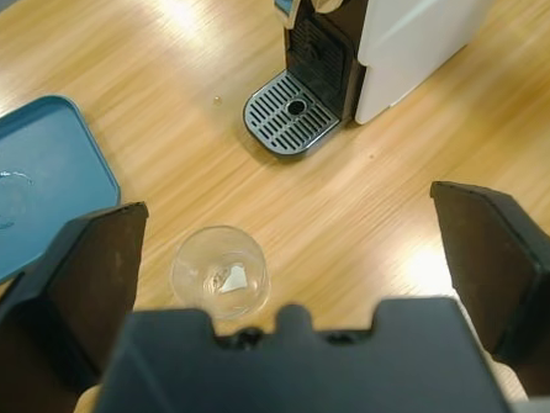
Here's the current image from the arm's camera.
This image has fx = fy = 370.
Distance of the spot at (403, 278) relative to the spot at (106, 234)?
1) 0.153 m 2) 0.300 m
2) 0.300 m
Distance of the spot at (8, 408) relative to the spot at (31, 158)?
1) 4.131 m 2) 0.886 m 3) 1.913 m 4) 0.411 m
4) 0.411 m
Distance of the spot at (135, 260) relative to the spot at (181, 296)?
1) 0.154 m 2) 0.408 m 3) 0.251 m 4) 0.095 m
3) 0.251 m
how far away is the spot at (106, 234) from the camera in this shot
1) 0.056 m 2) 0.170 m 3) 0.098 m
3) 0.098 m
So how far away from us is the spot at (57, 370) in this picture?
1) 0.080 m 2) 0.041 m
1) 0.080 m
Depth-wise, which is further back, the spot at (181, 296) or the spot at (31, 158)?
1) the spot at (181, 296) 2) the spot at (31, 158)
2) the spot at (31, 158)
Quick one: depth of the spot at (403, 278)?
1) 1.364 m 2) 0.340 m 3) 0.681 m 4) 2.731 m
2) 0.340 m
